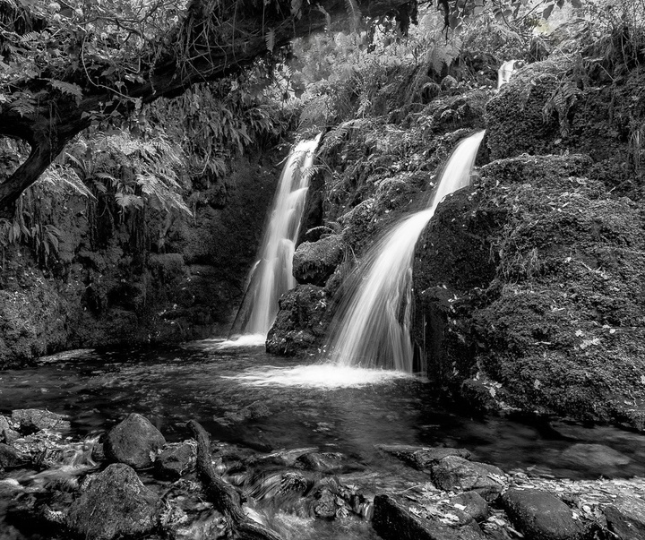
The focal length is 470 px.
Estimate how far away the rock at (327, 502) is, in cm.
276.6
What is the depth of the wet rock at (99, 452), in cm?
347.8
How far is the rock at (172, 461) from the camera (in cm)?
323.6
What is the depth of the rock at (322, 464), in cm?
326.4
